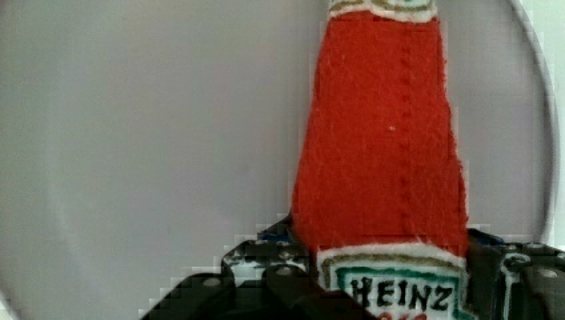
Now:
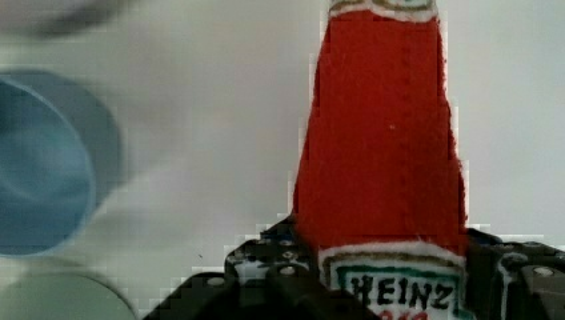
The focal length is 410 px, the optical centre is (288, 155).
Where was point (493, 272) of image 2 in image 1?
on the gripper
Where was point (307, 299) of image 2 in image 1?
on the gripper
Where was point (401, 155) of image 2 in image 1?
moved
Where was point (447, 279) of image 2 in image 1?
moved
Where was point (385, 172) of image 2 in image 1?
moved
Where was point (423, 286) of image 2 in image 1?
moved
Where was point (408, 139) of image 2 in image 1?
moved
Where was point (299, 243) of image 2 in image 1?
on the gripper
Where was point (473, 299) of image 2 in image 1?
on the gripper
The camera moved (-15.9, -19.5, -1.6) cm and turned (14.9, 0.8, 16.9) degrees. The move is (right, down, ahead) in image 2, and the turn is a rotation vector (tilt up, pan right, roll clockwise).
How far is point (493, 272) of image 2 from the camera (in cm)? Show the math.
In image 1: it moves with the camera, so can't triangulate
Depth by eye ≈ 12.2 cm
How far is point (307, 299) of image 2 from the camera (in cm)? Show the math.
In image 1: it moves with the camera, so can't triangulate
Depth by eye ≈ 8.9 cm
